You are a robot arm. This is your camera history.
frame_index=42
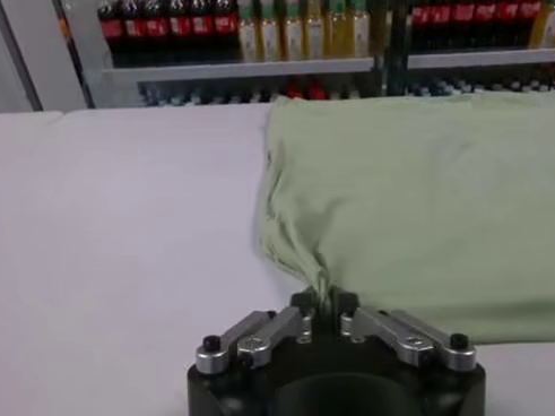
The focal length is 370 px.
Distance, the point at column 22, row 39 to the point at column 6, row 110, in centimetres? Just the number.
41
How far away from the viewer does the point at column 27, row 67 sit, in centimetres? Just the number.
188
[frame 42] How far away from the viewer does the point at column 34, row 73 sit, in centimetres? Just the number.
190
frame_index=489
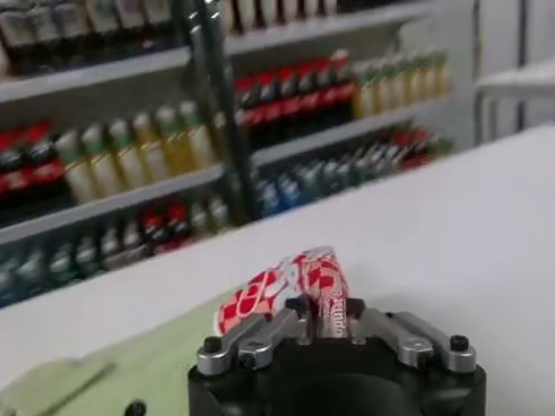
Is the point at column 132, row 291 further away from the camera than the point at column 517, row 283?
yes
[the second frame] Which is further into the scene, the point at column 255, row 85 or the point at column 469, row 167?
point at column 255, row 85
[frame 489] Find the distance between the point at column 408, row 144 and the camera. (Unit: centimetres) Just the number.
145
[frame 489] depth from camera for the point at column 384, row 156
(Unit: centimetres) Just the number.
144
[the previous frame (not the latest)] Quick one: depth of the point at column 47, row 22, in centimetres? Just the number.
175
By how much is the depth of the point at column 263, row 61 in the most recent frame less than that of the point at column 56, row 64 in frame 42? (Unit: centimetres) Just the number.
38
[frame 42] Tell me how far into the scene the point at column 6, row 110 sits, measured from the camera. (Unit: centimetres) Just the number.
201
